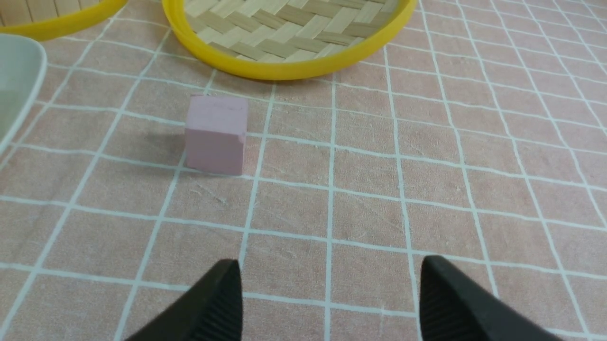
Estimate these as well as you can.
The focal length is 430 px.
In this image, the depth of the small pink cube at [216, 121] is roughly 25.2 centimetres.
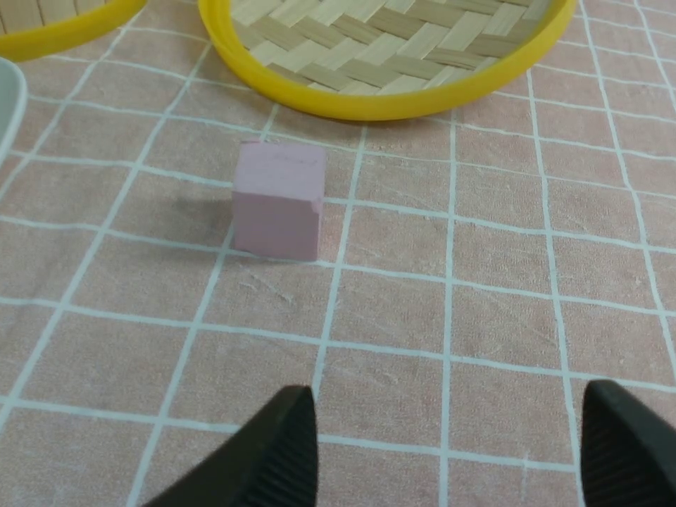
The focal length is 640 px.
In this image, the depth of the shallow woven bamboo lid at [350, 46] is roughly 37.2 centimetres.
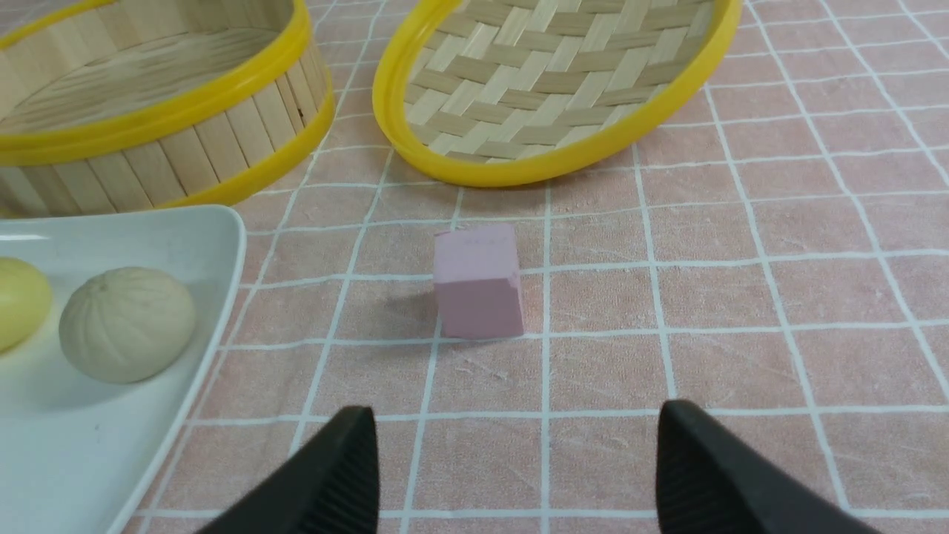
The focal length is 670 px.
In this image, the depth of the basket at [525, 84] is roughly 41.5 centimetres.
